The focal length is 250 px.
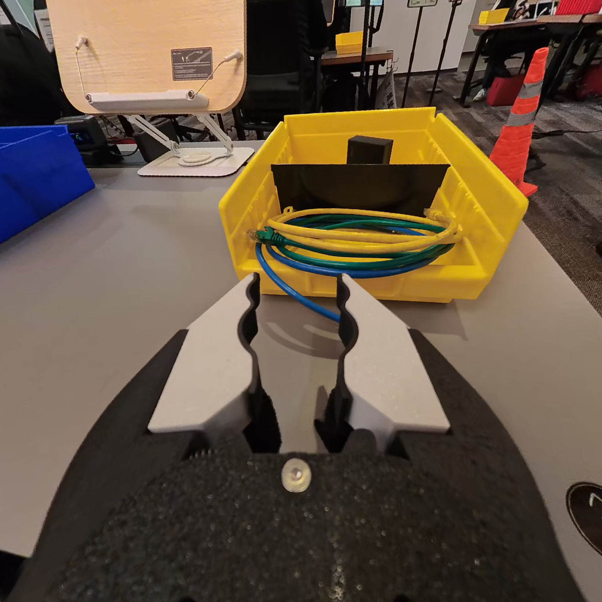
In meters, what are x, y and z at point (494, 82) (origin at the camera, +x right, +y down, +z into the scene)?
(2.377, -2.677, 3.096)

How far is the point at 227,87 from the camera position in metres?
0.39

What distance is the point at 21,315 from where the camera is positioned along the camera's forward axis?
271 mm

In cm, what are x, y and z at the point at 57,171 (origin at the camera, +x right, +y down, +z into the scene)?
(-42.0, -22.4, 43.6)

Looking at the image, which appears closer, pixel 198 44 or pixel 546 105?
pixel 198 44

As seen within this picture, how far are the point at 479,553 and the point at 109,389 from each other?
0.25 meters

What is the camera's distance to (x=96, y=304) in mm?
275

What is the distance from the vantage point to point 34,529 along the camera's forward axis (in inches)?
5.82

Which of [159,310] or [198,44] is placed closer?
[159,310]

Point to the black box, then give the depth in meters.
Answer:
(369,150), 0.316 meters

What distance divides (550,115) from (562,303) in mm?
4063

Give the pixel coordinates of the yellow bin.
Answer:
(495, 208)

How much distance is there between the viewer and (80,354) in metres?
0.23

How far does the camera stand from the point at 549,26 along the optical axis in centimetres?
180.2

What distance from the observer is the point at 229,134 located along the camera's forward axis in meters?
2.75

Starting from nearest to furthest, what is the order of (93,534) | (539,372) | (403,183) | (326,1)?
1. (93,534)
2. (539,372)
3. (403,183)
4. (326,1)

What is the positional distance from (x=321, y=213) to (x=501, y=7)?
488.2cm

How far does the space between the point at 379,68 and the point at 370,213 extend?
2.55m

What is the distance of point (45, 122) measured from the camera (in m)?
1.10
